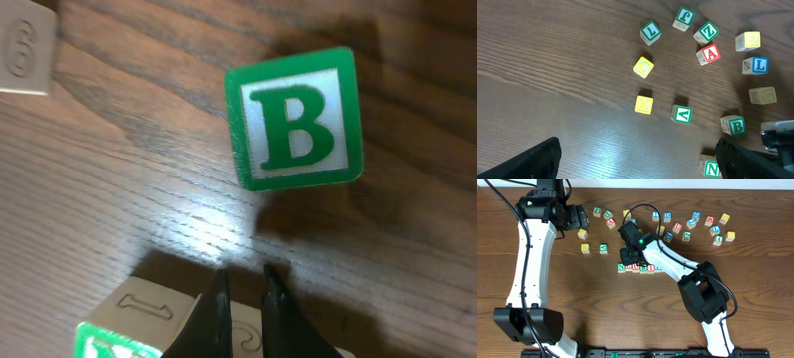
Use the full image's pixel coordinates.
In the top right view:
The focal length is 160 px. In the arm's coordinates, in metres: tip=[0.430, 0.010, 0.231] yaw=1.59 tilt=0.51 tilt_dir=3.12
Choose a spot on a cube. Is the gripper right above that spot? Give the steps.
Cube: pixel (709, 53)
Going straight down, the gripper lands at: (633, 111)
Error right in the picture: about 0.142 m
Error up in the picture: about 0.113 m
Picture right, in the arm's axes = (cos(yaw), sin(yaw)) = (cos(1.59), sin(1.59)) = (-0.019, 1.000)
Picture up, in the arm's axes = (-sin(yaw), cos(yaw)) = (-1.000, -0.019)
Move = error right * picture right + error up * picture up = 0.142 * (-0.019, 1.000) + 0.113 * (-1.000, -0.019) = (-0.116, 0.140) m
Goal = tip + move = (0.430, 0.010) + (-0.116, 0.140) = (0.314, 0.150) m
Distance to move = sqrt((-0.116)^2 + 0.140^2) = 0.182 m
Lined up (within 0.02 m)? 0.182 >= 0.02, so no
